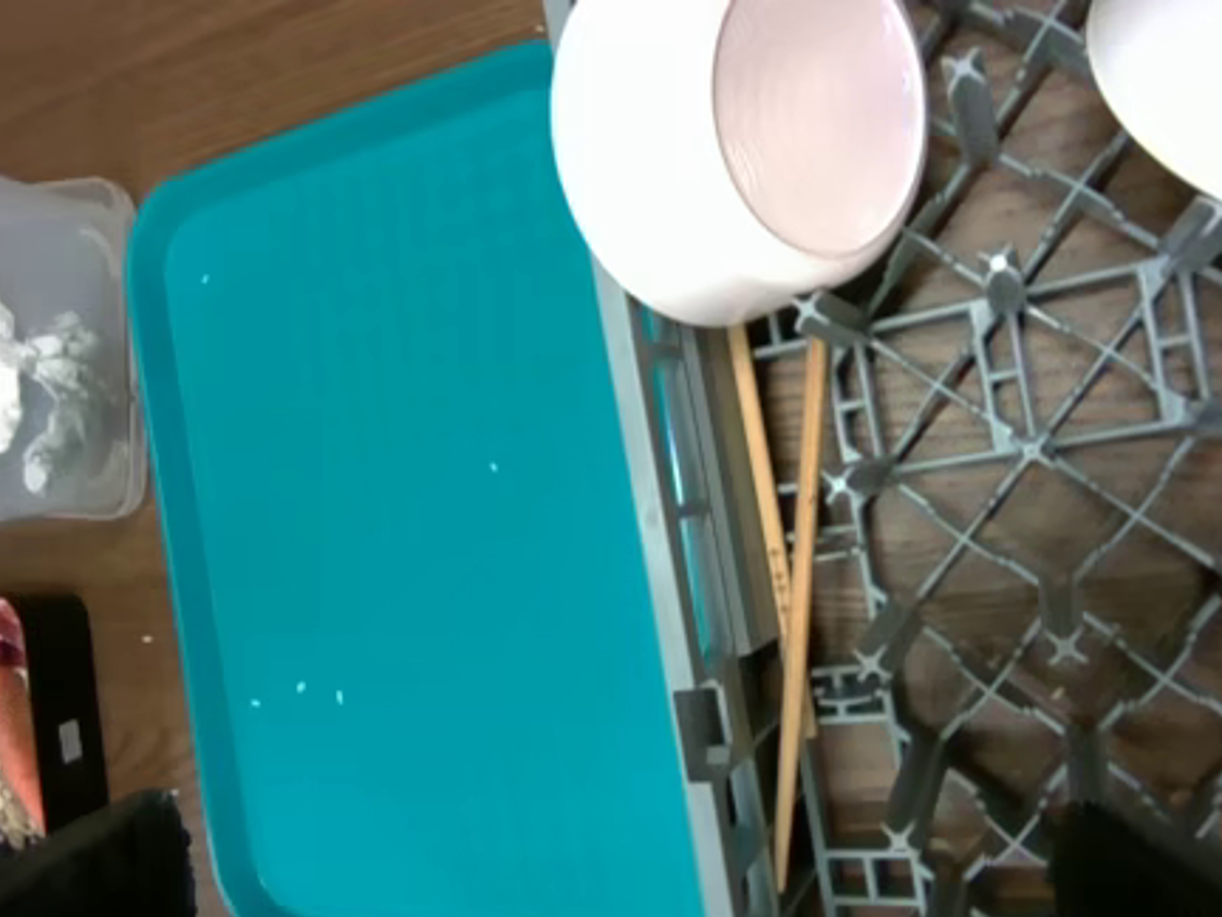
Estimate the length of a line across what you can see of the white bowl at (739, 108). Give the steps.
Real size ≈ 10.5 cm
Edges: (558, 162), (920, 162)
Size in pixels = 920 − 558 = 362 px
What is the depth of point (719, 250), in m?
0.253
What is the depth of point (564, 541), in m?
0.404
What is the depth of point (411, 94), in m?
0.409
